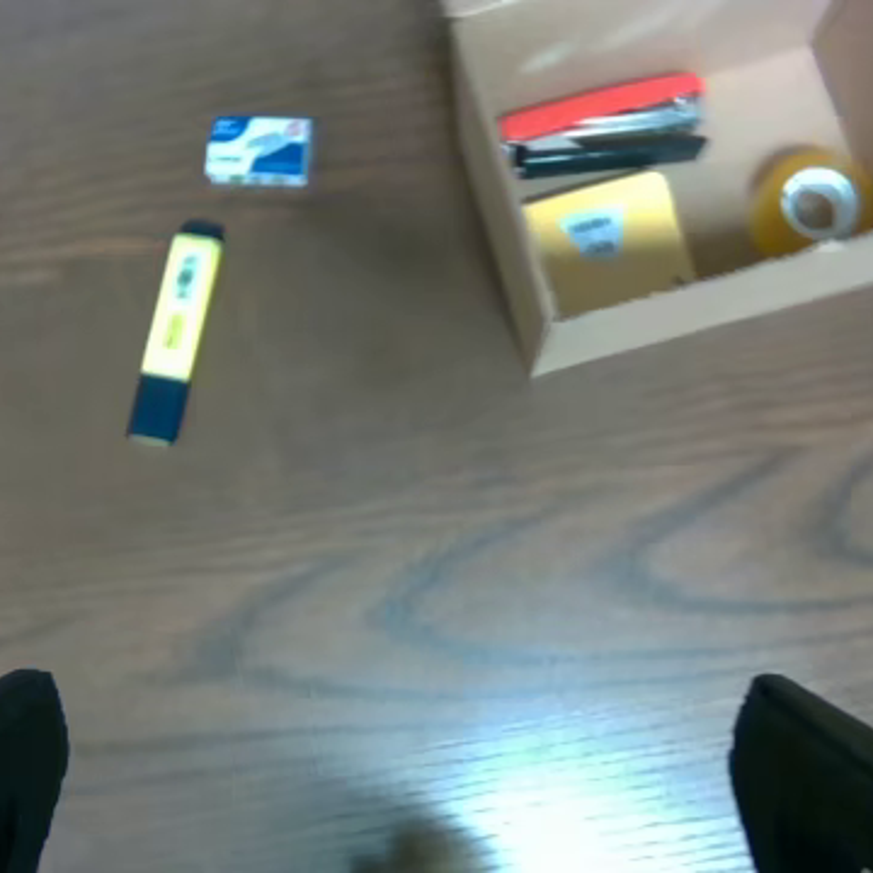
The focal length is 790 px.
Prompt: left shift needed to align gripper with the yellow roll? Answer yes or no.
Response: no

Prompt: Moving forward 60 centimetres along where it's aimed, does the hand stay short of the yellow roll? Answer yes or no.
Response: no

